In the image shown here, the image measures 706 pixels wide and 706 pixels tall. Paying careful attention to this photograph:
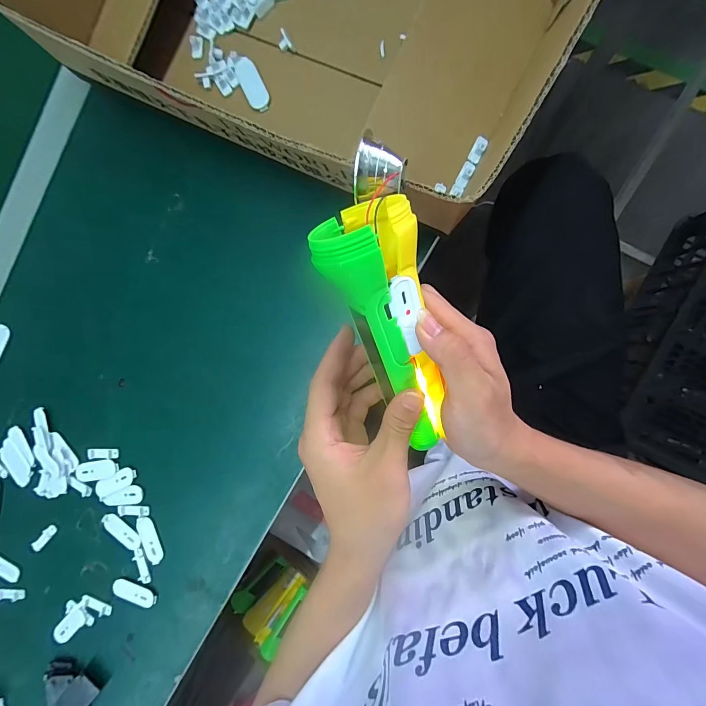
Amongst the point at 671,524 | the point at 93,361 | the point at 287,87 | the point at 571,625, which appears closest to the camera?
the point at 571,625

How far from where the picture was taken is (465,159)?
0.292m

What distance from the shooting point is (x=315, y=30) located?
321mm

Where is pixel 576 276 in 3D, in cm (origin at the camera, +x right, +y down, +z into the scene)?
(24.4, -8.3, 38.1)

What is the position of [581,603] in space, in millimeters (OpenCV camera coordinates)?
(119, 131, 183)

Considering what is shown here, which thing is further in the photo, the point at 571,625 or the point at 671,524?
the point at 671,524

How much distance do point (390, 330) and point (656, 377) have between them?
26.10 inches

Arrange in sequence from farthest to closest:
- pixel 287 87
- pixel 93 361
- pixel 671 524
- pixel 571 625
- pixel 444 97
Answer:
pixel 93 361 → pixel 287 87 → pixel 444 97 → pixel 671 524 → pixel 571 625

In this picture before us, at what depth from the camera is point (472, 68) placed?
28.7cm

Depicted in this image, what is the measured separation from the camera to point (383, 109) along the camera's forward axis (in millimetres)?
286

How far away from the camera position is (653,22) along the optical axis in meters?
0.885

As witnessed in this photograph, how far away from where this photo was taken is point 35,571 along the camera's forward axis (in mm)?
408

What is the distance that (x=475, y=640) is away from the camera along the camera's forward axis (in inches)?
7.54

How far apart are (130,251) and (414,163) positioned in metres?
0.296

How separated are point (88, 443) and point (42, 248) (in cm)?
21.2

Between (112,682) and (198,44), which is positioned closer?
(198,44)

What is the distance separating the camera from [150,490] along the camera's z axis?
37.7 cm

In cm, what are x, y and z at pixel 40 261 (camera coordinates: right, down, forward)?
(-32.7, -9.6, 36.6)

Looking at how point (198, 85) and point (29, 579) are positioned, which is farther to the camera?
point (29, 579)

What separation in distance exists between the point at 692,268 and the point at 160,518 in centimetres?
82.4

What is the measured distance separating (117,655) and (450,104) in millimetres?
647

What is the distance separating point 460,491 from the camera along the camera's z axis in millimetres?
286

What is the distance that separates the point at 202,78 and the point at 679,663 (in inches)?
20.28
